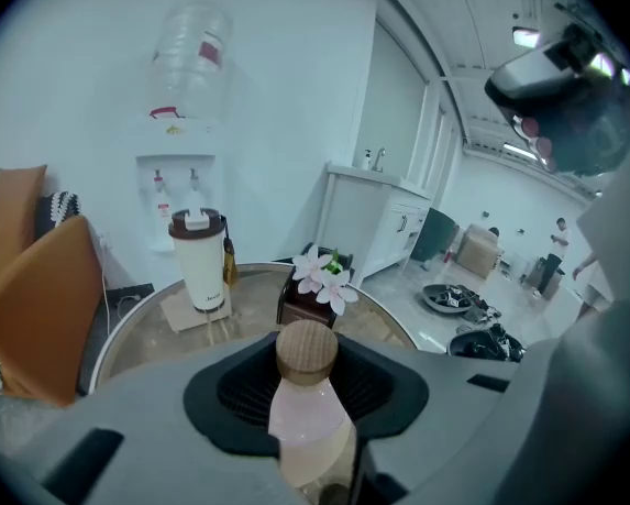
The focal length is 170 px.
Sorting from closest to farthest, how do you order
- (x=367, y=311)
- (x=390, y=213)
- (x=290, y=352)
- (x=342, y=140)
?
1. (x=290, y=352)
2. (x=367, y=311)
3. (x=390, y=213)
4. (x=342, y=140)

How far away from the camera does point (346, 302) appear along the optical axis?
0.26 meters

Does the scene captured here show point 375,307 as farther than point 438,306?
No

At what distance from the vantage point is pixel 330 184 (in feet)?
3.57

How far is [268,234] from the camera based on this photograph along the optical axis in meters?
1.03

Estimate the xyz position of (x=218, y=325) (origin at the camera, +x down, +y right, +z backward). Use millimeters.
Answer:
(150, -196, -292)

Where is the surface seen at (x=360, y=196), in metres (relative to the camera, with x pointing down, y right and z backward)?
(-0.340, 0.275, -0.964)

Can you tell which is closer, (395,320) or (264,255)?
(395,320)

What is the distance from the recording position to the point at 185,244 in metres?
0.20

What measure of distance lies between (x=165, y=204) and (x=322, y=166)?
93.5 centimetres

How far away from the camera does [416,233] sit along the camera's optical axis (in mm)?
1473

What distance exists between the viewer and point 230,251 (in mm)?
277

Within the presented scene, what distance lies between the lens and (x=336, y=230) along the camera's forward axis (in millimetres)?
1151

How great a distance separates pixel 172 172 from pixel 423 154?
9.584 ft

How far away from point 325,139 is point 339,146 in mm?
133

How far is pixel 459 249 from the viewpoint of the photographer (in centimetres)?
249.6

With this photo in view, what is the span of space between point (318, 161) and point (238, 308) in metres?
1.00

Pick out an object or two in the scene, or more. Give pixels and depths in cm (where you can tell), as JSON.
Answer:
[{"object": "white tumbler", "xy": [198, 261], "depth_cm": 22.6}, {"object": "round worktop", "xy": [148, 340]}]
